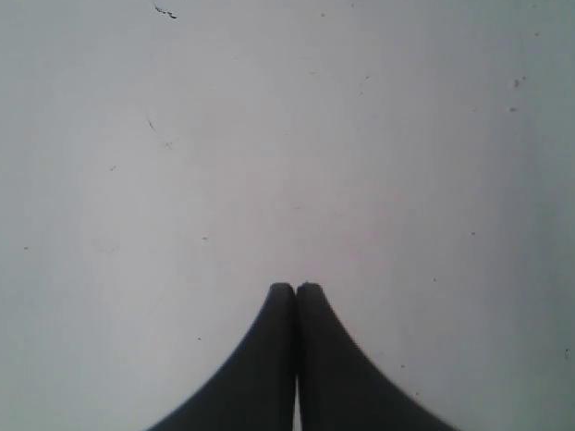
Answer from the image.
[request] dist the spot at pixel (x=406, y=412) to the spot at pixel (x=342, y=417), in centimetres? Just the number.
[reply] 0.9
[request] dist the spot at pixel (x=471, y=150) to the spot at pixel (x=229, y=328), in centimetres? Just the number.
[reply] 18.6
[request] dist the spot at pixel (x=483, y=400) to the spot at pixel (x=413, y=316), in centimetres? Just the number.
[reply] 6.5
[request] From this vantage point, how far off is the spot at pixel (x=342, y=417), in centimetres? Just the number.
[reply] 6.4
